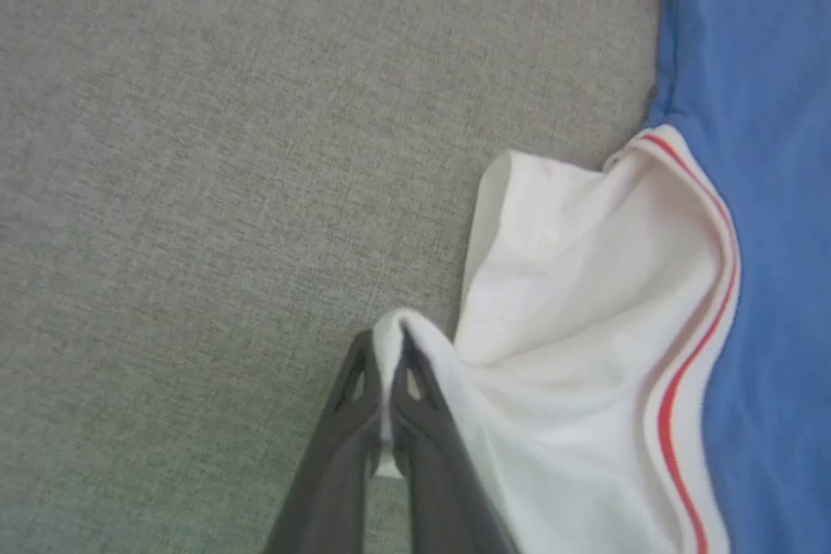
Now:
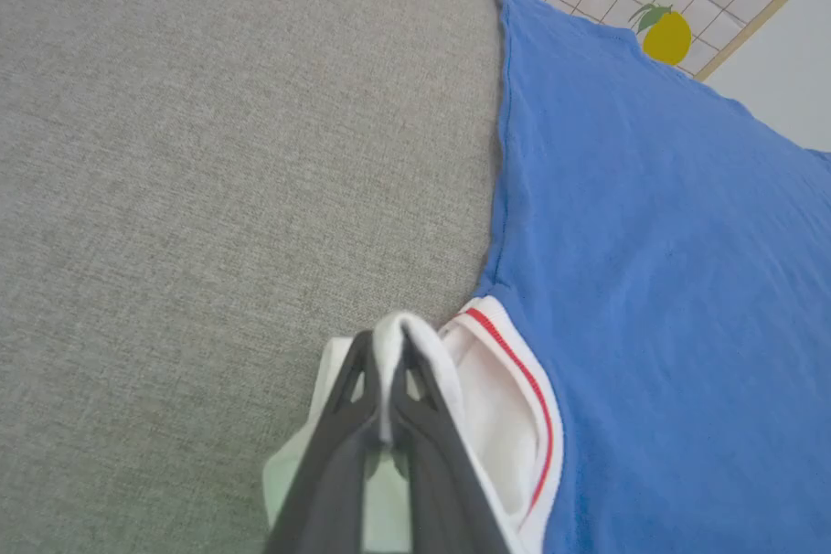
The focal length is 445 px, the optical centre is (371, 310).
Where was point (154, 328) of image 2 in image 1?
[319, 137]
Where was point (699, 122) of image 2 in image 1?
out of view
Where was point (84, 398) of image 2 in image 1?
[259, 200]
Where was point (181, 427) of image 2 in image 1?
[353, 235]
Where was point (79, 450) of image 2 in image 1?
[257, 249]
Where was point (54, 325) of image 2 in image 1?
[223, 128]
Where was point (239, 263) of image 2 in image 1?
[399, 76]
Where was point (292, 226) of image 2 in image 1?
[451, 40]
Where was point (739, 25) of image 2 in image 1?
out of view
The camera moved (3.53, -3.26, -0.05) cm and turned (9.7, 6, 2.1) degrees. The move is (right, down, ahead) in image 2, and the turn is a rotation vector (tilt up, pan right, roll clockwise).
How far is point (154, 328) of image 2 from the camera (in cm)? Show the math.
In image 1: (319, 137)
Lens distortion: small
Without the rotation = (319, 137) rotated by (-9.7, -6, -2.1) degrees = (270, 220)
Disparity in x = 270 - 154 = 116 px
Pixels from centre = 270 - 371 = -101 px
Depth = (focal length * move right - pixels from centre * move ahead) / disparity = (445 * 3.53 - (-101) * (-0.05)) / 116 = (1570.85 - 5.05) / 116 = 1565.8 / 116 = 13.5 cm
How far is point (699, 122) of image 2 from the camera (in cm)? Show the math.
In image 1: out of view, so can't triangulate
Depth ~ 29.1 cm
